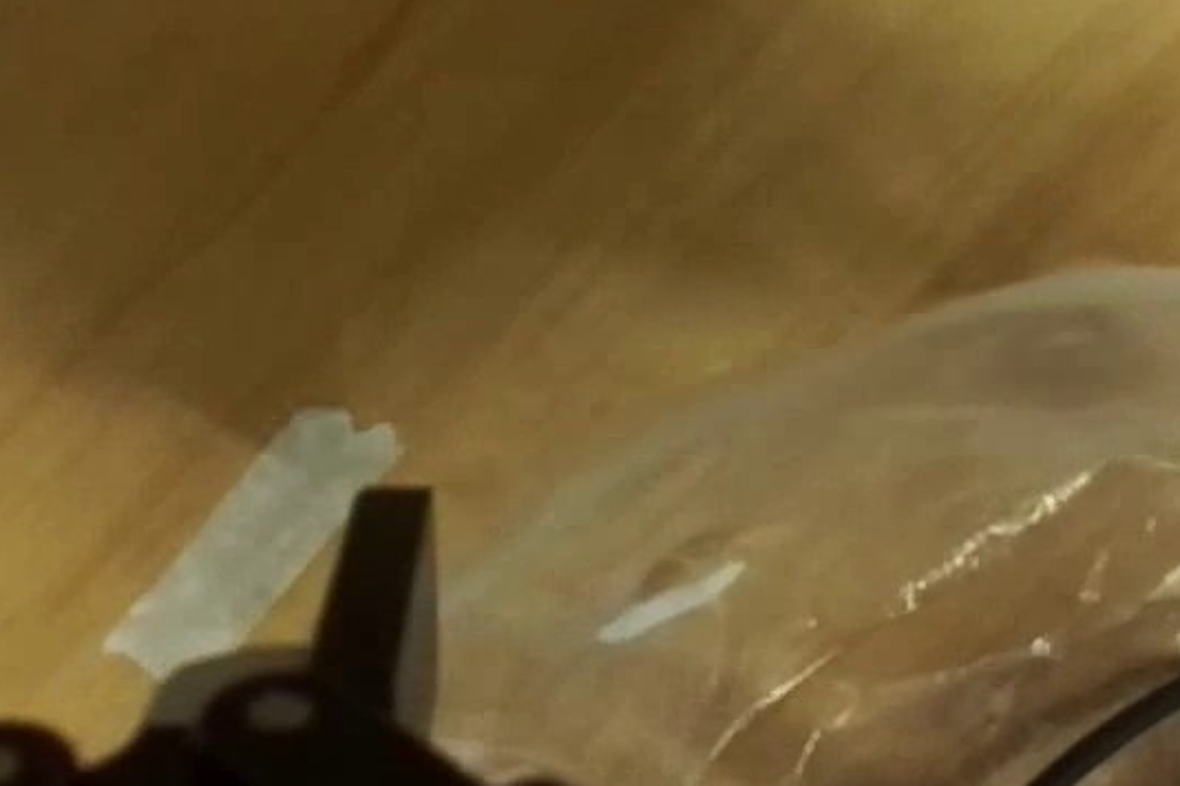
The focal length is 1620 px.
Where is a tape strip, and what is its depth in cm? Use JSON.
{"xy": [270, 526], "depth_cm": 19.0}
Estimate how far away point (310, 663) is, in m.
0.122
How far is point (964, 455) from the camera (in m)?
0.208
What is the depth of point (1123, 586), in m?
0.223
